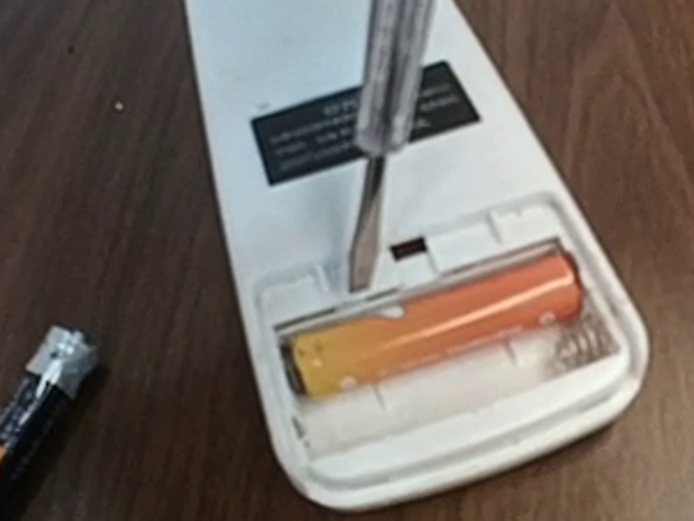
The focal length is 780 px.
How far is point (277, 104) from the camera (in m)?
0.134
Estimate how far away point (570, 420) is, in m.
0.104
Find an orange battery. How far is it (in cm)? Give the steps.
Position in the image: (434, 326)
Opposite edges: (288, 373), (578, 281)
Apparent span = sqrt((578 - 288)^2 + (373 - 281)^2) = 304 px
Actual span ≈ 4.4 cm
Distance from the camera = focal length * actual span / apparent span = 780 * 4.4 / 304 = 11.3 cm
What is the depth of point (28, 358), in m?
0.122
